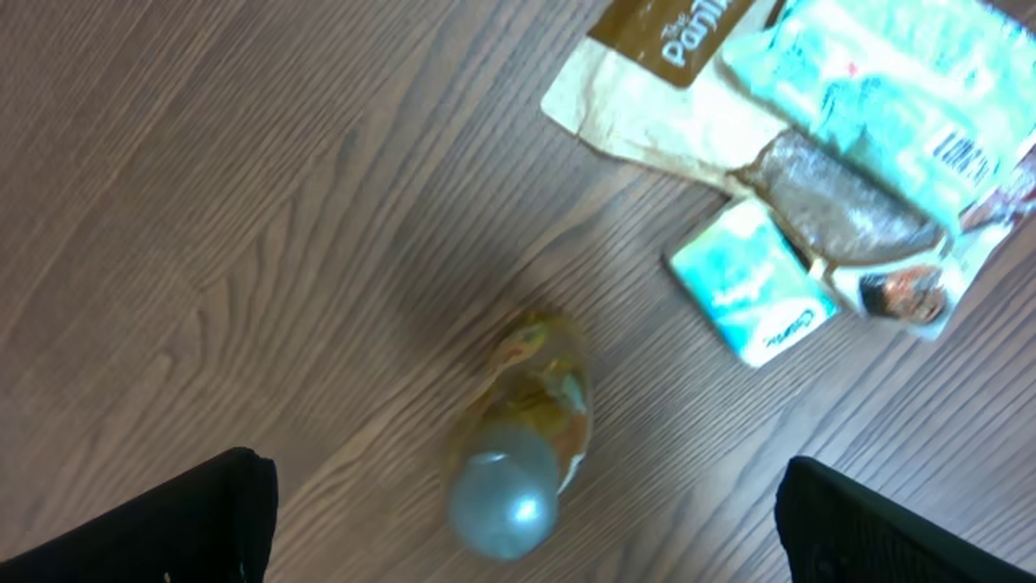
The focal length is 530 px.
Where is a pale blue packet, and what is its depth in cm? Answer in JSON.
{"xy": [738, 269], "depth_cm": 25.5}
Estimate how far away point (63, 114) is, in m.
0.31
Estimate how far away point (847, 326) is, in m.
0.28
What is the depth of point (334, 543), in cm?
33.3
